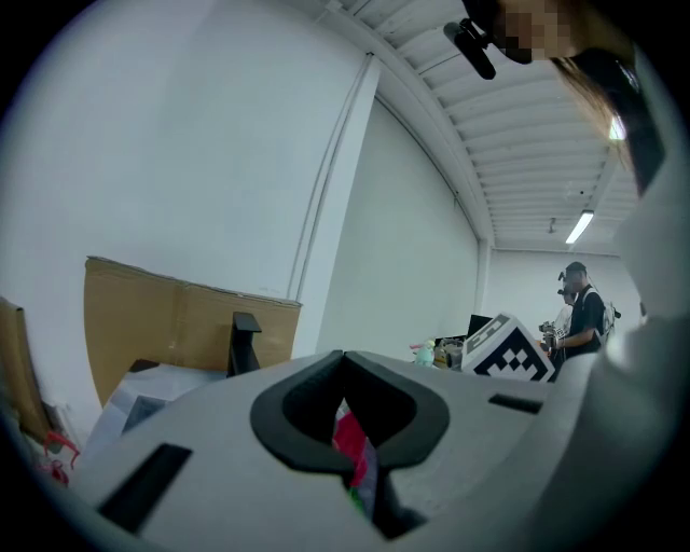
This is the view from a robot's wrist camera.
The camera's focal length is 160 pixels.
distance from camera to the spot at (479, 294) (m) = 2.935
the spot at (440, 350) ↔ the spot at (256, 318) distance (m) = 2.058
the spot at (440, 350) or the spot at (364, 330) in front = spot at (364, 330)
